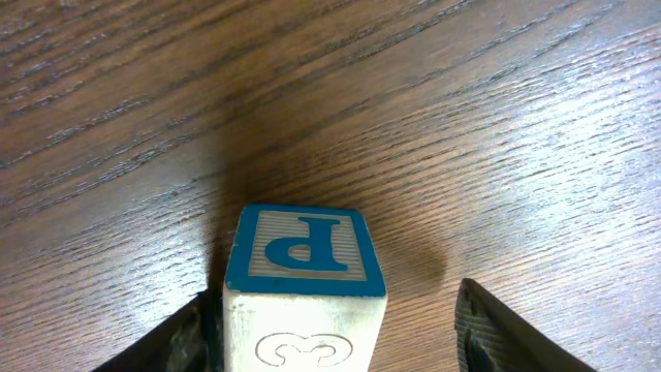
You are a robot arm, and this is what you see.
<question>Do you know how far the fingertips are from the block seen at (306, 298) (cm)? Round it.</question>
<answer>Distance is 4 cm.</answer>
